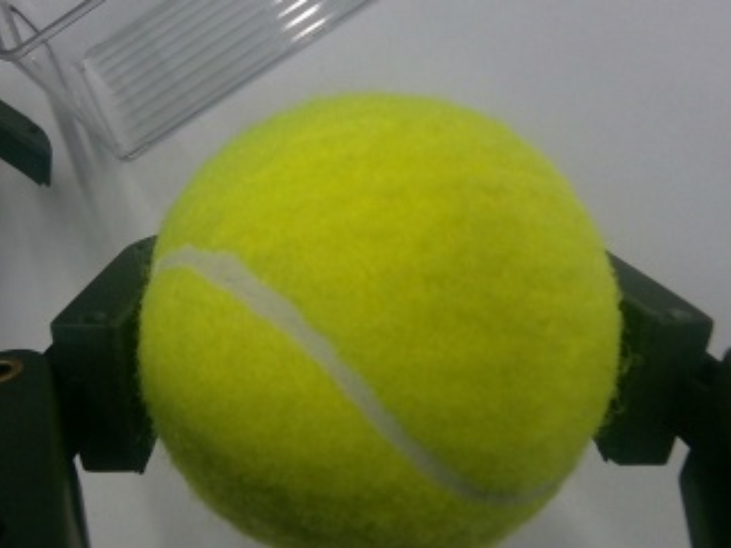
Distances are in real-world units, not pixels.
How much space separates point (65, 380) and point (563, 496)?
142 millimetres

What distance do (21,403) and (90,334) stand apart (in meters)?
0.012

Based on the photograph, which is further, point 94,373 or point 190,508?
point 190,508

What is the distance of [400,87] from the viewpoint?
0.227m

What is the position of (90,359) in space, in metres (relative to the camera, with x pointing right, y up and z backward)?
(-0.040, -0.012, -0.068)

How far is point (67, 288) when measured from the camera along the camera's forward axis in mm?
219

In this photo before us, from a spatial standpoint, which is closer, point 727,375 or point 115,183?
point 727,375

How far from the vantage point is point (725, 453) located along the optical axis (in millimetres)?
69

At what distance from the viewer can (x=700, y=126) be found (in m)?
0.192

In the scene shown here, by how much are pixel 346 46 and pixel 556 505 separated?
0.698 ft

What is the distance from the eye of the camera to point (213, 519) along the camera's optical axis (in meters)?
0.168

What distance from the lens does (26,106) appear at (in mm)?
275

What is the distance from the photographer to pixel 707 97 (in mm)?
196

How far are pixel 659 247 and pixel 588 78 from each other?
3.06 inches

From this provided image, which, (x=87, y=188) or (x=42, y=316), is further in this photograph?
(x=87, y=188)

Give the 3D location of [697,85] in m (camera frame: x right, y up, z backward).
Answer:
(0.125, 0.071, -0.198)

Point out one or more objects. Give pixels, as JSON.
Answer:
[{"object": "yellow tennis ball", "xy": [375, 318]}, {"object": "clear plastic tray", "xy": [170, 58]}]

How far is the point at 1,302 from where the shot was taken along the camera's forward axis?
0.735ft
